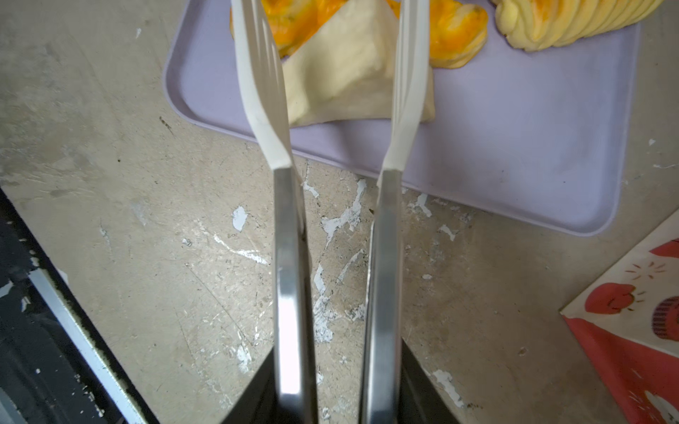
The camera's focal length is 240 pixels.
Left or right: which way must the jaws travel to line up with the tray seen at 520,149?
right

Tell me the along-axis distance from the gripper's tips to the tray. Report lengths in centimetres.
14.9

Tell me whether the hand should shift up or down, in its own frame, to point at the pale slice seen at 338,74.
up

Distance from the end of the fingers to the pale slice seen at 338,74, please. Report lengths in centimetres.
13.7

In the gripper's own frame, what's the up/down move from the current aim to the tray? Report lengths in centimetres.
up by 4.0

